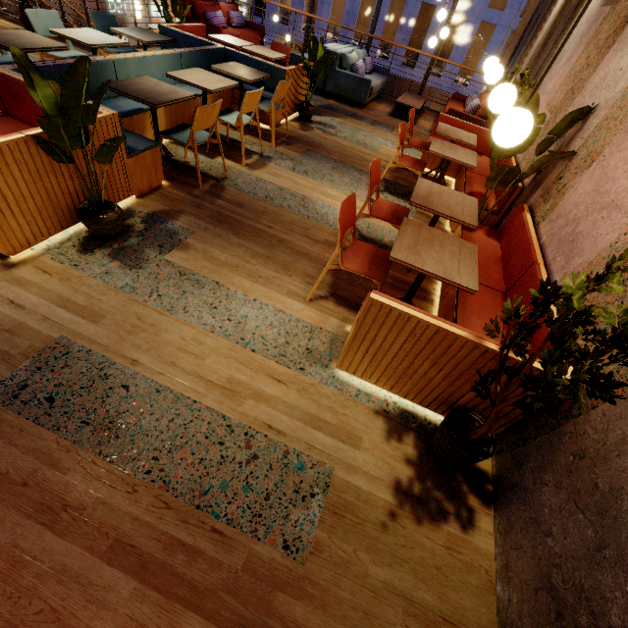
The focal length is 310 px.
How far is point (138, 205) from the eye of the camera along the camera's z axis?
321 cm

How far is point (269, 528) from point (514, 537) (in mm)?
1324

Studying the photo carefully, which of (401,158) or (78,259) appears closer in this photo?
(78,259)

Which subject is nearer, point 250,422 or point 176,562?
point 176,562

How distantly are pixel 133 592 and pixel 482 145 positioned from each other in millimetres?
6930

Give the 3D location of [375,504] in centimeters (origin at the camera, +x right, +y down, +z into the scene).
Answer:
(36, 111, 182)

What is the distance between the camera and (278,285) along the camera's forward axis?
113 inches

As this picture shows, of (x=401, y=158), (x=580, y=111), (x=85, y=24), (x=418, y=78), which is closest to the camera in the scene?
(x=580, y=111)

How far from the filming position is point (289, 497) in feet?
5.75

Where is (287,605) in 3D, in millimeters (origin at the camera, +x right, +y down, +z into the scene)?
(-121, 1355, 1457)

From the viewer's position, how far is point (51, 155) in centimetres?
228

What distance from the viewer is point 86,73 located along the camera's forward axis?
192cm

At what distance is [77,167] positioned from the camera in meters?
2.42

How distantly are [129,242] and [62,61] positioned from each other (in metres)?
2.21

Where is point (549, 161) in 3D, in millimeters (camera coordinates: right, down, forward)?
(2258, -1460, 3004)

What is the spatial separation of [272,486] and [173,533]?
522mm

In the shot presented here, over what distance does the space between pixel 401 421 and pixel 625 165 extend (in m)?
2.30

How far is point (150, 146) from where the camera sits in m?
3.20

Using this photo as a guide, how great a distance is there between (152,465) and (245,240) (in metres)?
2.17

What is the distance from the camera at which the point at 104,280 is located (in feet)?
8.16

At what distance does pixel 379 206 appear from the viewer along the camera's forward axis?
335 centimetres

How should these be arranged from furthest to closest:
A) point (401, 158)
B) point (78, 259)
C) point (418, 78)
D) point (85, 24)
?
point (418, 78)
point (85, 24)
point (401, 158)
point (78, 259)

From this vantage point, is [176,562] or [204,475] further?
[204,475]
